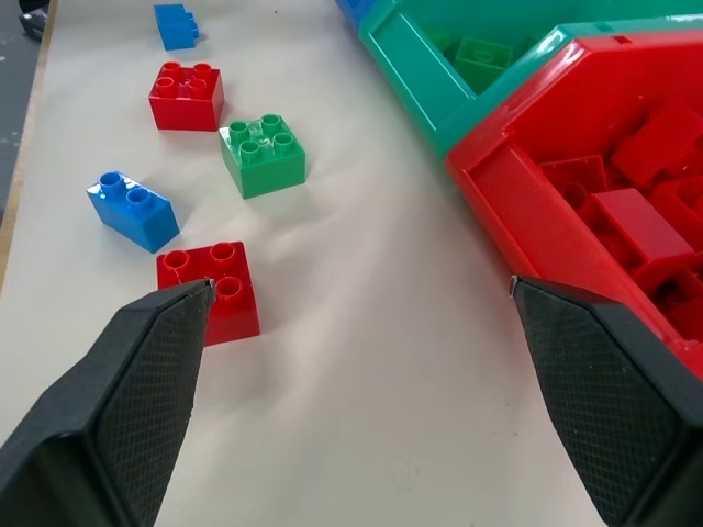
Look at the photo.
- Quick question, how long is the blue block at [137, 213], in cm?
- Roughly 3.8cm at its longest.
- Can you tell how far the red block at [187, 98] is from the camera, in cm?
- Looks like 22.5cm.
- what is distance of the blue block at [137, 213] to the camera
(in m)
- The blue block at [137, 213] sits about 0.175m away.
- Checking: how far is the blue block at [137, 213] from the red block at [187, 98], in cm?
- ~8.3cm
